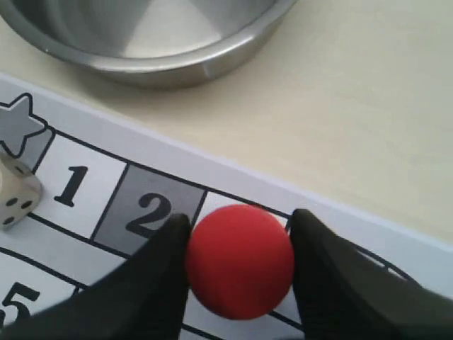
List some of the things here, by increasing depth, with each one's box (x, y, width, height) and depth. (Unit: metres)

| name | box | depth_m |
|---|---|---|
| white paper game board | [0, 75, 453, 265] | 0.188 |
| metal bowl | [0, 0, 297, 88] | 0.211 |

